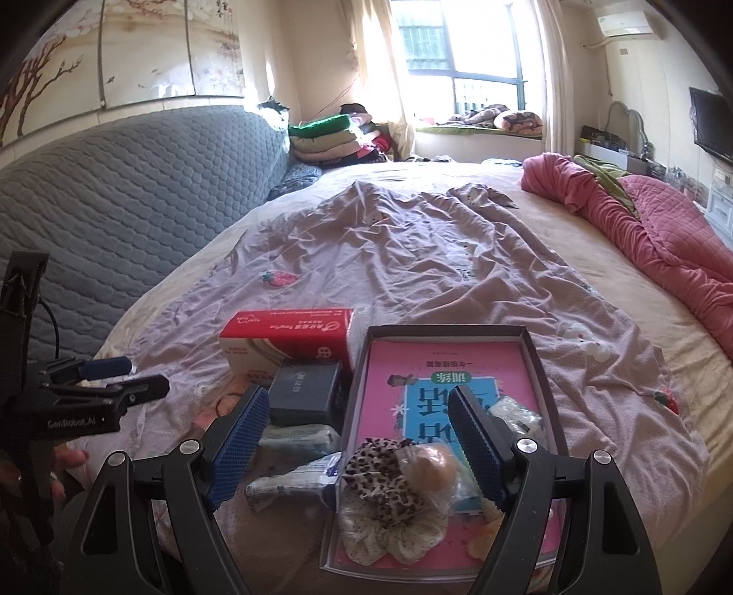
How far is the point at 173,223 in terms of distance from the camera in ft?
2.46

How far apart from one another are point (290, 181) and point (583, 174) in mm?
1399

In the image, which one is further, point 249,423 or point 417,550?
point 417,550

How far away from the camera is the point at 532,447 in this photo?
0.226ft

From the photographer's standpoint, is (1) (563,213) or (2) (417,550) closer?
(2) (417,550)

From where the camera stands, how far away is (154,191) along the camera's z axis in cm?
66.0

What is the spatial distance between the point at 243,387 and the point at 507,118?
319.8 centimetres

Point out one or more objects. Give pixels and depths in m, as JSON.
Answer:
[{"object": "leopard scrunchie", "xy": [384, 480], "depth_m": 0.218}, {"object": "shallow tray", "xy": [543, 389], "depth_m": 0.273}, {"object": "red-topped carton", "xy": [287, 341], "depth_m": 0.322}]

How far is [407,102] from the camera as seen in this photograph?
202.9 cm

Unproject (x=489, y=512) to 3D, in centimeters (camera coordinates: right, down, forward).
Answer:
(11.3, 17.7, 18.5)

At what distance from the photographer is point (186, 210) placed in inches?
31.61

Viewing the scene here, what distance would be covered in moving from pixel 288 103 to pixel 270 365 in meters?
2.72

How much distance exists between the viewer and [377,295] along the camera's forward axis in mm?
503

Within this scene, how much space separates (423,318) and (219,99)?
1.74 m

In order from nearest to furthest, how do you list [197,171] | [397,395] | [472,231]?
[397,395] < [472,231] < [197,171]

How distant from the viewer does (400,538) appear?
0.17m

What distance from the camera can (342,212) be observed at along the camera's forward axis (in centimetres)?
72.7

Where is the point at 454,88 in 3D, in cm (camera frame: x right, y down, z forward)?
(113.0, -274.8, 249.5)
